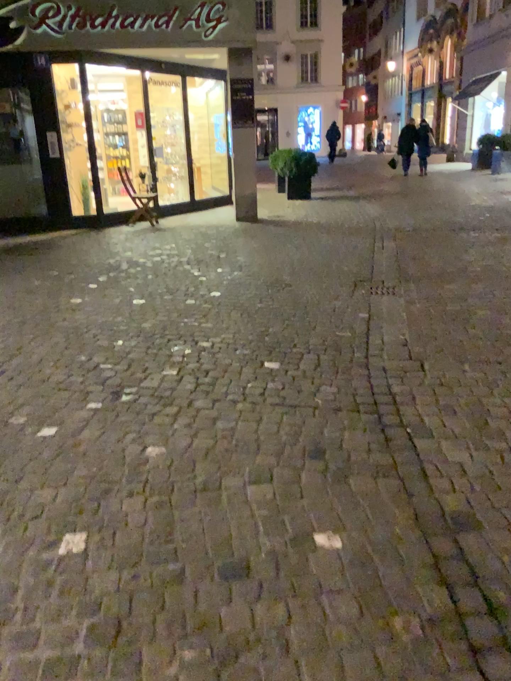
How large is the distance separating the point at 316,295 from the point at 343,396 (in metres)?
1.96

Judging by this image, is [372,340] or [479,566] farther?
[372,340]

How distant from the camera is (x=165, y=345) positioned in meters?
3.74

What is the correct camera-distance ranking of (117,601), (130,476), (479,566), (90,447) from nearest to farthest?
1. (117,601)
2. (479,566)
3. (130,476)
4. (90,447)

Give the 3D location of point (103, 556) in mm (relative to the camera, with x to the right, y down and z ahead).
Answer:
(-494, 731, 1845)

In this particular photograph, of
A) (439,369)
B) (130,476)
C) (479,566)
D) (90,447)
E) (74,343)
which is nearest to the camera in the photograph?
(479,566)

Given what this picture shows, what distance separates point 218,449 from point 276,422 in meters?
0.37

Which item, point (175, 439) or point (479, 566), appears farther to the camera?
point (175, 439)

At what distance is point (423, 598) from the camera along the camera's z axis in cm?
168

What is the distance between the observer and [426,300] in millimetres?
4543

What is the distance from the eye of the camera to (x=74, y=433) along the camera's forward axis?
2613 millimetres

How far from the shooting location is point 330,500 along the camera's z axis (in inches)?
84.5

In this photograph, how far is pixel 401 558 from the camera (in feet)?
6.05

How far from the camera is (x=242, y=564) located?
5.97 feet

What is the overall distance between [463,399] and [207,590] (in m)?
1.78

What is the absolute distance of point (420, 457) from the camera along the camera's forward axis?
243cm

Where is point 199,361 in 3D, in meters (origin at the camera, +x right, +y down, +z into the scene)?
(-0.34, 0.18, 3.47)

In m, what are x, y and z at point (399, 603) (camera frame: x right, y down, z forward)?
(0.43, 0.80, 1.66)

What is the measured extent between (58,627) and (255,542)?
66 cm

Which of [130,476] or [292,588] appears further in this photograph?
[130,476]

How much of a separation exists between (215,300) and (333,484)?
8.92 ft

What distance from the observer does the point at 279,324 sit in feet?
13.6

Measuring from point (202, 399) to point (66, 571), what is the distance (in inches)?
51.5
